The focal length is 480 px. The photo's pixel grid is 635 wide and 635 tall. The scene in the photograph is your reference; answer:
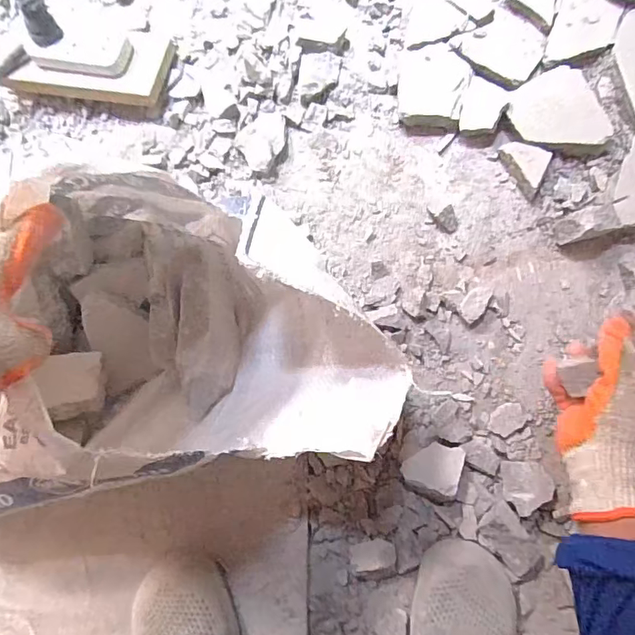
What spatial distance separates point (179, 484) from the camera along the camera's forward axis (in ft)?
1.868

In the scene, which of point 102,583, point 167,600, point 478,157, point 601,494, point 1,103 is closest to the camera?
point 601,494

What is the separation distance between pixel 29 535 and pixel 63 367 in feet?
0.787

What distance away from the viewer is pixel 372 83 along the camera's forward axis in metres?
0.658

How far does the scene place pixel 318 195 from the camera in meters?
0.642

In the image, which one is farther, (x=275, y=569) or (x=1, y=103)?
(x=1, y=103)

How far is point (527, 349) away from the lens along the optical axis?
0.580 m

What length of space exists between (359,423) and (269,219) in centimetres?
20.5

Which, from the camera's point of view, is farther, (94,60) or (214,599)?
(94,60)

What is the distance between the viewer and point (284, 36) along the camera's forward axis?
26.52 inches

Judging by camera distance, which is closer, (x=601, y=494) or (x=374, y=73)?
(x=601, y=494)

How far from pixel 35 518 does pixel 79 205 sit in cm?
36.8

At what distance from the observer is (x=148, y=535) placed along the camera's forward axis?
1.865ft

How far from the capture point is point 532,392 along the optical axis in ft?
1.858

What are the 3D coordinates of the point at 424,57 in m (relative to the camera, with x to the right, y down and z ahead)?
(0.138, -0.329, 0.626)

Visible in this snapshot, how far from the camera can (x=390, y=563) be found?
1.739 ft

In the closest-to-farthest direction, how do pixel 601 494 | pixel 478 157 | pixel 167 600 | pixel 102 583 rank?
pixel 601 494
pixel 167 600
pixel 102 583
pixel 478 157

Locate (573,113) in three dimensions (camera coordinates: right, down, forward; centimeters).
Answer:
(31.8, -25.1, 59.1)

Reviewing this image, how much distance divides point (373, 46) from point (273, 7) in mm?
151

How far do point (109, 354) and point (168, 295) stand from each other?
0.099 metres

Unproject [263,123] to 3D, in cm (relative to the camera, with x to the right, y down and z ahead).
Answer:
(-6.8, -24.7, 64.2)

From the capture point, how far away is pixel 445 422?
0.560m

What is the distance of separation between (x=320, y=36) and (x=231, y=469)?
56.5 centimetres
